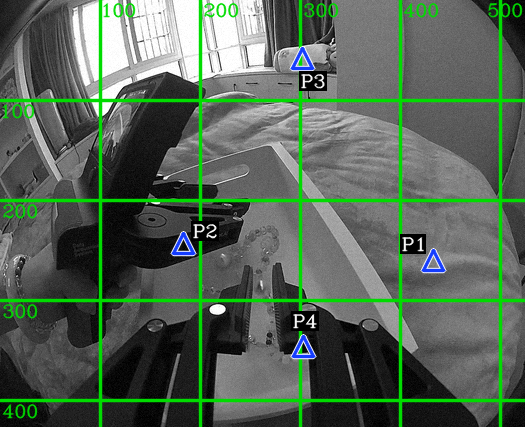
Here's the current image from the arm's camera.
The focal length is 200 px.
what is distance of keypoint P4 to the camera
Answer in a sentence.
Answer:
Its depth is about 6.6 cm.
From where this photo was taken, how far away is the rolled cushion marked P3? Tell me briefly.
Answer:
113.5 cm or so.
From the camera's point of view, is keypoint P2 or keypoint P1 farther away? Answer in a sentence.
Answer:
It's keypoint P1.
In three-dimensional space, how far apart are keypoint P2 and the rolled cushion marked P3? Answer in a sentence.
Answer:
That's roughly 161.8 cm.
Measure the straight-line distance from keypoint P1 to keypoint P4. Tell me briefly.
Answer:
Around 25.7 cm, point to point.
